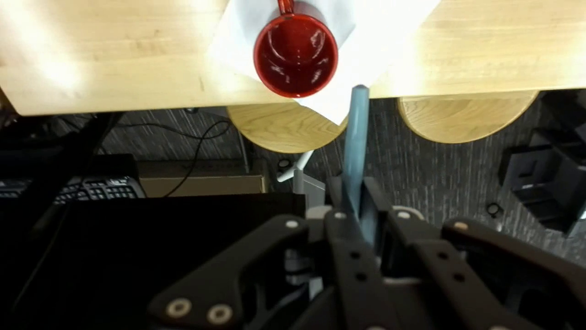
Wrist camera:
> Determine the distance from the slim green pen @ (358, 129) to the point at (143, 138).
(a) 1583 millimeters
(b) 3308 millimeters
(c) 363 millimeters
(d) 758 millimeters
a
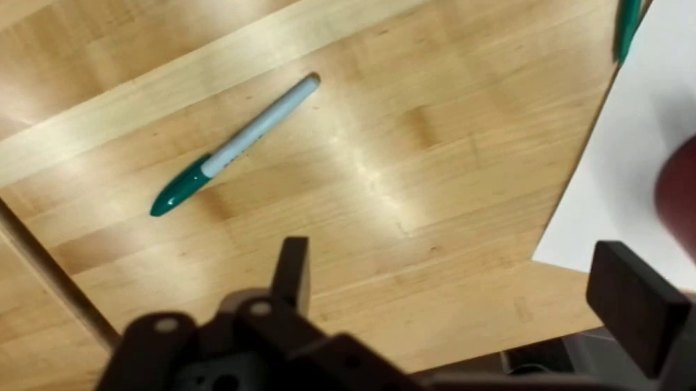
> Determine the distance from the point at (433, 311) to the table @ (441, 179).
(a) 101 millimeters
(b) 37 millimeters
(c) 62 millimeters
a
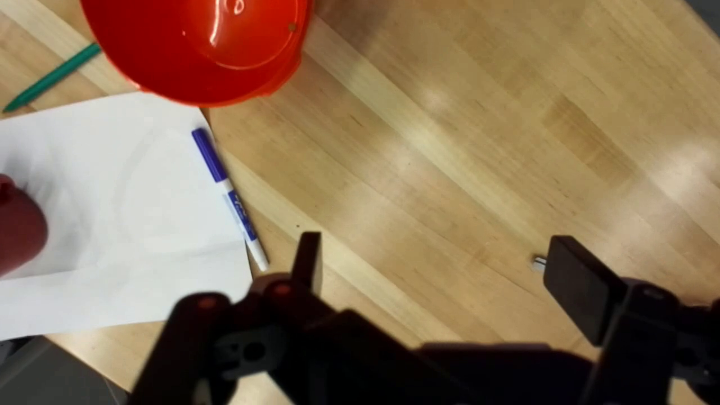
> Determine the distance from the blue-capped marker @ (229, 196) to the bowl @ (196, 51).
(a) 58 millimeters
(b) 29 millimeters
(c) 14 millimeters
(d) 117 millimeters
d
